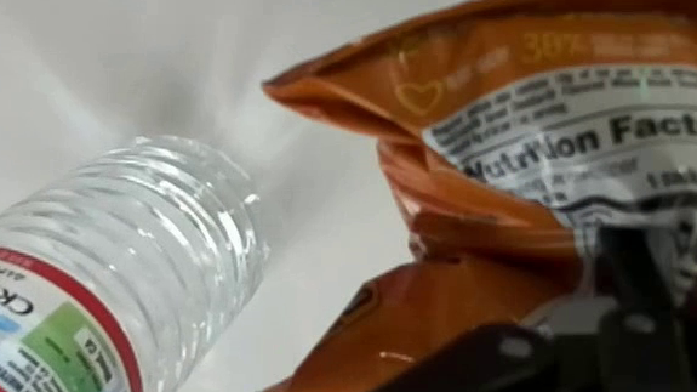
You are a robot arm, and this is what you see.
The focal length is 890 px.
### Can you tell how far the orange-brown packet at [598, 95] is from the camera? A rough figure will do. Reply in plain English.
Roughly 14 cm from the viewpoint.

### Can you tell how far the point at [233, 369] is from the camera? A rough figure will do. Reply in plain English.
Roughly 32 cm from the viewpoint.

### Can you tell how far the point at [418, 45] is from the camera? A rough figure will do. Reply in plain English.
Roughly 15 cm from the viewpoint.

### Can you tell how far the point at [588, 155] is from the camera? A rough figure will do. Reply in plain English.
Roughly 14 cm from the viewpoint.

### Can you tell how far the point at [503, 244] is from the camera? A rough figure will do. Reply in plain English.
Roughly 16 cm from the viewpoint.

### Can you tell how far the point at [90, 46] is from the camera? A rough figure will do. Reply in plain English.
Roughly 29 cm from the viewpoint.

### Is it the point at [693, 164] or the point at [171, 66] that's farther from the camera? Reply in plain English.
The farther one is the point at [171, 66].

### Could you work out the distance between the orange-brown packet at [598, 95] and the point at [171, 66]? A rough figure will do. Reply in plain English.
Looks like 18 cm.

